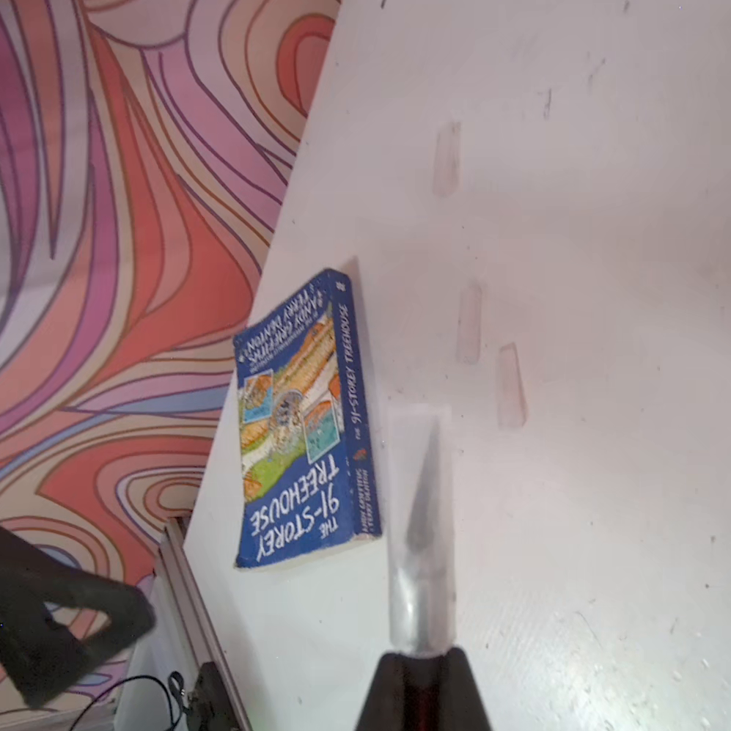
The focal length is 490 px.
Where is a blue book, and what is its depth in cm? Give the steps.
Location: (302, 405)
Edge pixels: (281, 305), (309, 552)
Apparent span = sqrt((309 - 281)^2 + (552 - 305)^2) = 249 px
Real span ≈ 19.3 cm
Depth = focal length * real span / apparent span = 490 * 19.3 / 249 = 38.0 cm
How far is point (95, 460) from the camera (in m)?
0.56
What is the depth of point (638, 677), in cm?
20.8
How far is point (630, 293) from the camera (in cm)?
23.3
